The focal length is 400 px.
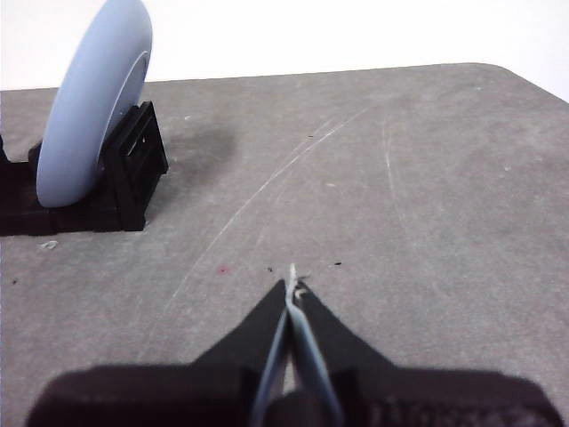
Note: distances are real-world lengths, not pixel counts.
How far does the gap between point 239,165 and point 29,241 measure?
212mm

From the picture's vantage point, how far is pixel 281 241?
336 mm

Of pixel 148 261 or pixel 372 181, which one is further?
pixel 372 181

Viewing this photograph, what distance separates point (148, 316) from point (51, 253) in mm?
124

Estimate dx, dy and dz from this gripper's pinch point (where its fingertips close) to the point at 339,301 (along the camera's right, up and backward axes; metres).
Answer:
(0.033, -0.036, -0.146)

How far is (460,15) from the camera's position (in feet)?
2.276

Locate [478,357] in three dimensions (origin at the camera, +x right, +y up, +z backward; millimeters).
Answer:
(111, -86, -240)

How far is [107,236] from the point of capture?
1.149 feet

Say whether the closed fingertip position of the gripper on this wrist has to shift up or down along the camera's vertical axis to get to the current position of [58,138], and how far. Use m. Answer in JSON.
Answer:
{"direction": "up", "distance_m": 0.075}

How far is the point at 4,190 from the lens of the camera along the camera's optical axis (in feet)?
1.343

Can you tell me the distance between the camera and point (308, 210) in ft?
1.220

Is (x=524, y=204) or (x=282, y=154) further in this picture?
(x=282, y=154)

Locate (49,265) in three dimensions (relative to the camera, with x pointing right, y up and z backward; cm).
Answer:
(-19.2, -4.3, -32.0)

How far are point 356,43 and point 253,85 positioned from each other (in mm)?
198

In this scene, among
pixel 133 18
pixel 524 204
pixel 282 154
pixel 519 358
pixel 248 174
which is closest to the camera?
pixel 519 358

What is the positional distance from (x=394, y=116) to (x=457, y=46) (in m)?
0.287

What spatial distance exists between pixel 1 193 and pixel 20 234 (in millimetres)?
82

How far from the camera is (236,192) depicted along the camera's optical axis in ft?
1.321

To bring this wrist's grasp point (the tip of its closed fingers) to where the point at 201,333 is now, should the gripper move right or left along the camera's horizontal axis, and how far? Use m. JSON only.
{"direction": "left", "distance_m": 0.058}

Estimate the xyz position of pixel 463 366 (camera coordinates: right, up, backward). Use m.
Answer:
(0.101, -0.090, -0.236)

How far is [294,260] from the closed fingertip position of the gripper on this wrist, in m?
0.183

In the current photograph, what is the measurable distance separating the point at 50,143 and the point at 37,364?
14.0 centimetres

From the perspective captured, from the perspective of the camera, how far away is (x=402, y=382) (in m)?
0.056

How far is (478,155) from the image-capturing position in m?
0.448

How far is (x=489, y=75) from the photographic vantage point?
2.268 ft

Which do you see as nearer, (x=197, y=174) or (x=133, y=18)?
(x=133, y=18)

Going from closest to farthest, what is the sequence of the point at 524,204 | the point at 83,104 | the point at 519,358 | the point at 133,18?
the point at 519,358
the point at 83,104
the point at 133,18
the point at 524,204
